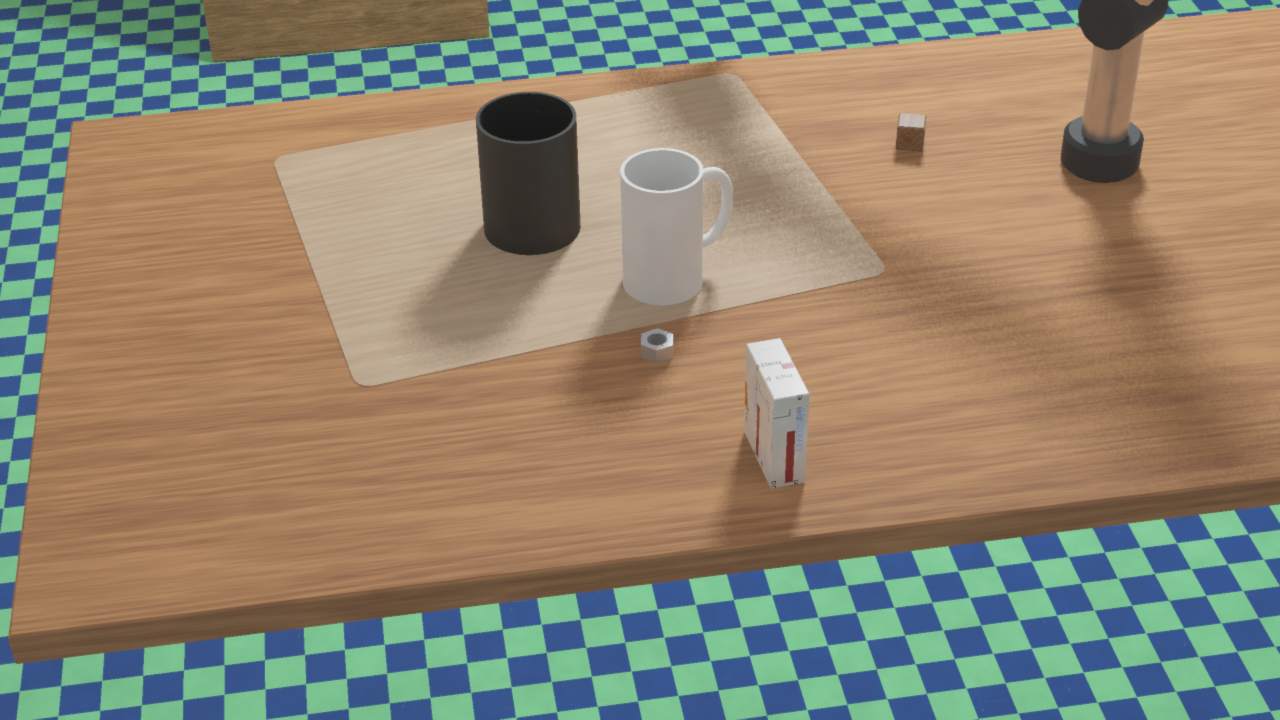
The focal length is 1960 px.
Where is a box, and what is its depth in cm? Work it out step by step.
Pixel: (776, 413)
Edge pixels: (774, 487), (778, 339)
Size in the image = √((778 − 774)² + (487 − 339)²) = 148 px
True size ≈ 11.0 cm
Distance = focal length × true size / size in the image = 1960 × 11.0 / 148 = 145.7 cm
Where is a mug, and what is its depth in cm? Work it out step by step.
Pixel: (667, 224)
Edge pixels: (675, 149), (679, 302)
Size in the image = √((679 − 675)² + (302 − 149)²) = 153 px
True size ≈ 12.8 cm
Distance = focal length × true size / size in the image = 1960 × 12.8 / 153 = 164.0 cm
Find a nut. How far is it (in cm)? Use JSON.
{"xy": [657, 345], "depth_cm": 158.5}
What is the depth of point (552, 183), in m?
1.672
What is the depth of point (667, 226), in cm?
160.1
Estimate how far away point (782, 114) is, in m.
1.894
